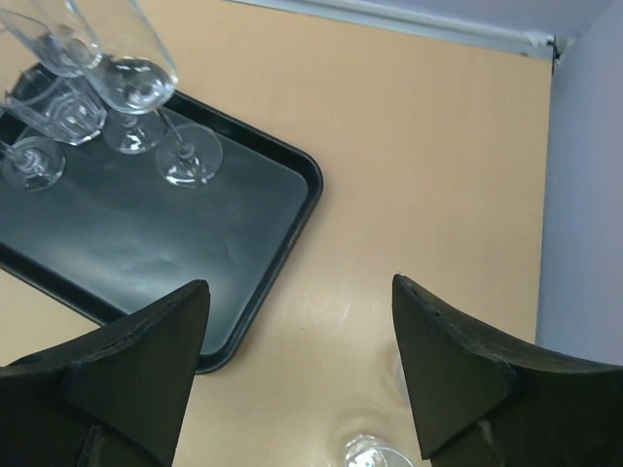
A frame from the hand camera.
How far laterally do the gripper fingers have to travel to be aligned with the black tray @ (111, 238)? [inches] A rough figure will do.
8 in to the left

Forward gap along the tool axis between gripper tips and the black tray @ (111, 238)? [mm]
~169 mm

